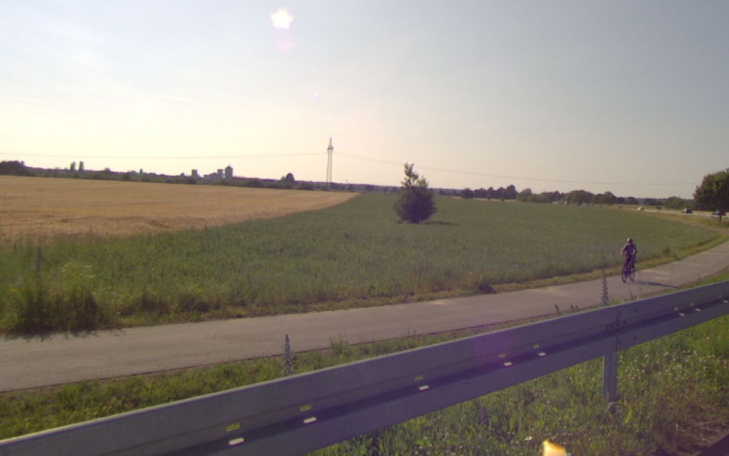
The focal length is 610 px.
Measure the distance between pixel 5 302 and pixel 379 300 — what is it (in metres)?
8.30

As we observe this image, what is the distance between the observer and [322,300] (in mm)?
15238

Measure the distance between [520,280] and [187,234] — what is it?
16520 mm

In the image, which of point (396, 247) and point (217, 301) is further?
point (396, 247)

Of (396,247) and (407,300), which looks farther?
(396,247)

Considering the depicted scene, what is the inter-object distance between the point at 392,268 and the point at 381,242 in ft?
33.5

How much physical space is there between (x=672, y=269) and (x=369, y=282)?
20.3 meters

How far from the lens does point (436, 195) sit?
231 feet

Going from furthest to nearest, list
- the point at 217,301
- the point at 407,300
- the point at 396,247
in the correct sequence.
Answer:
the point at 396,247 > the point at 407,300 > the point at 217,301

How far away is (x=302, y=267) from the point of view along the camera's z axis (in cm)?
1964

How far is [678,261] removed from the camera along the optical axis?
37.2 metres

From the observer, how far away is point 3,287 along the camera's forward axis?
37.8 feet

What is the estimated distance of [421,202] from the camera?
68220 millimetres

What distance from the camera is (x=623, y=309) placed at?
15657 mm

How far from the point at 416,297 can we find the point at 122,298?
7.78 meters

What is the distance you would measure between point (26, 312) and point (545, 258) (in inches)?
796

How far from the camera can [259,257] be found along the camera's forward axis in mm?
21323

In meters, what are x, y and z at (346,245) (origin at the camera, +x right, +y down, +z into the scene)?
(-0.83, 0.78, 28.48)

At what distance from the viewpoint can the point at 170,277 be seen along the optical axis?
1539 centimetres

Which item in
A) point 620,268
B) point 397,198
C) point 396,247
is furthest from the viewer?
point 397,198

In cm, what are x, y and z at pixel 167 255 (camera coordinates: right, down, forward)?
(-668, 86, 2096)

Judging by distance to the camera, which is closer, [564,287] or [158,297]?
[158,297]

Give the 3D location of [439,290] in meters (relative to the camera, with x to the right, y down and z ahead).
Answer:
(2.28, 1.81, 18.63)
